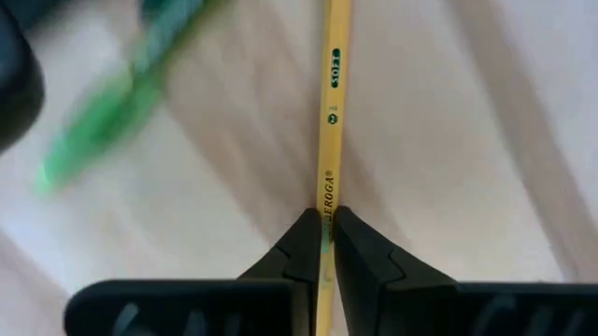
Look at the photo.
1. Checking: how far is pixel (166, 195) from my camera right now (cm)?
9.8 centimeters.
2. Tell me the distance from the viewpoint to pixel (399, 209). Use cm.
9.9 centimeters.
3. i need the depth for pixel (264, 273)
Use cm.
6.2 centimeters.
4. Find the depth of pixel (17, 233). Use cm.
10.5 centimeters.
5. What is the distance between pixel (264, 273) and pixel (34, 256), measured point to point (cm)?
10.1 centimeters.
